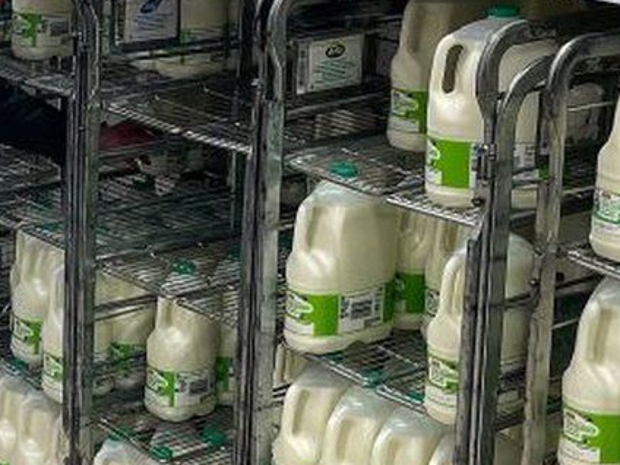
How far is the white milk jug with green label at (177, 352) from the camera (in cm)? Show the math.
Opposite edges: (173, 297), (166, 421)
Actual span ~ 25.9 cm
Span in the image = sqrt((173 - 166)**2 + (421 - 297)**2) = 124 px
Focal length ~ 1880 px
Distance = focal length * actual span / span in the image = 1880 * 25.9 / 124 = 392.7 cm
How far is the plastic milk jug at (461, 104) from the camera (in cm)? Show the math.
Opposite edges: (501, 15), (463, 208)
Actual span ~ 31.9 cm
Span in the image = sqrt((501 - 463)**2 + (208 - 15)**2) = 197 px
Distance = focal length * actual span / span in the image = 1880 * 31.9 / 197 = 304.4 cm
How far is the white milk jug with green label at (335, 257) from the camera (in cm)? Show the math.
Opposite edges: (338, 184), (324, 354)
Actual span ~ 30.7 cm
Span in the image = sqrt((338 - 324)**2 + (354 - 184)**2) = 171 px
Distance = focal length * actual span / span in the image = 1880 * 30.7 / 171 = 337.5 cm
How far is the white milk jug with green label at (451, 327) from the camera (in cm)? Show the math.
Opposite edges: (466, 245), (451, 424)
Actual span ~ 29.7 cm
Span in the image = sqrt((466 - 451)**2 + (424 - 245)**2) = 180 px
Distance = focal length * actual span / span in the image = 1880 * 29.7 / 180 = 310.2 cm
